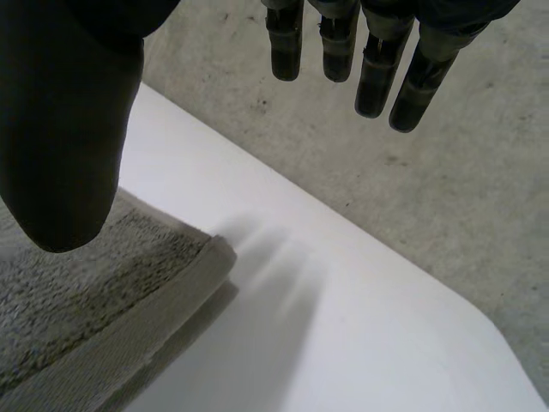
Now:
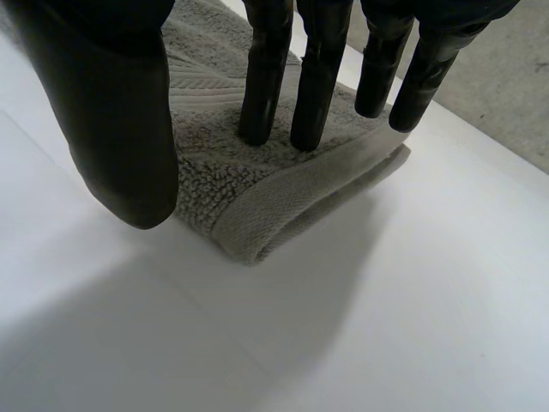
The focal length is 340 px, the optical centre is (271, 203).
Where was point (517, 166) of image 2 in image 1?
[382, 259]
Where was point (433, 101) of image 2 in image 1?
[300, 189]
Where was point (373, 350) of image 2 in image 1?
out of view
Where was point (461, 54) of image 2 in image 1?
[321, 144]
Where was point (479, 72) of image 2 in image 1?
[339, 162]
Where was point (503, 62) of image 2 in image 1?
[360, 154]
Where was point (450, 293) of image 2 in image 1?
out of view
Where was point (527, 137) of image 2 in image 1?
[389, 226]
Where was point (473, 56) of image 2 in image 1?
[332, 146]
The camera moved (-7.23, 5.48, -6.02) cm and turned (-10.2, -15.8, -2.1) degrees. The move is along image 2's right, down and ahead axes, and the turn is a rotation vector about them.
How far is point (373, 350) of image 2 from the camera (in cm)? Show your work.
In image 1: out of view, so can't triangulate
Estimated depth ~ 12.5 cm
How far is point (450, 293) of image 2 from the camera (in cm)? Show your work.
In image 1: out of view, so can't triangulate
Estimated depth ~ 17.0 cm
